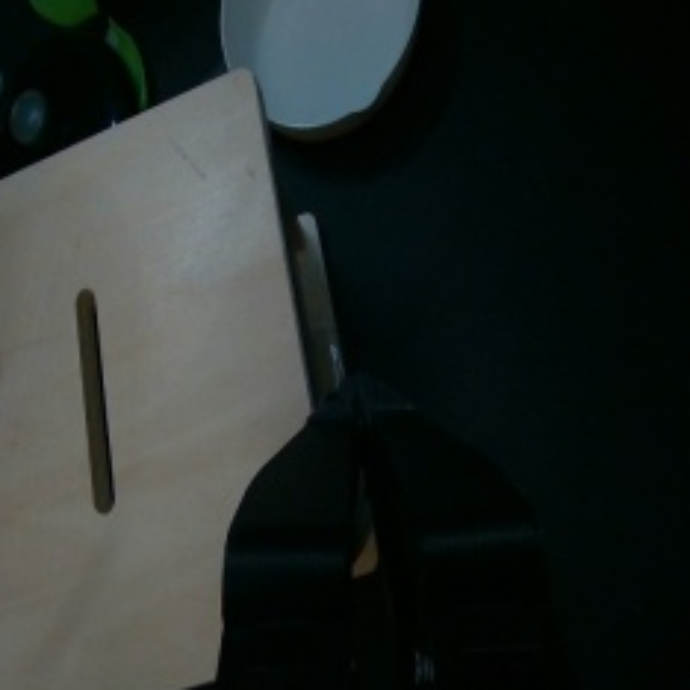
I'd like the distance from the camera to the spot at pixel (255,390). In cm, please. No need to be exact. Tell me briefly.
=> The spot at pixel (255,390) sits about 13 centimeters away.
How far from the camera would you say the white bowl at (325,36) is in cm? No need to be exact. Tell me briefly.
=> Around 27 centimeters.
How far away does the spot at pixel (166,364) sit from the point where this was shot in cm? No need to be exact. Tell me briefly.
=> Roughly 13 centimeters.
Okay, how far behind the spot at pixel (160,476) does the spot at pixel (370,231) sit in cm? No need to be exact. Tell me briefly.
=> Around 13 centimeters, I think.
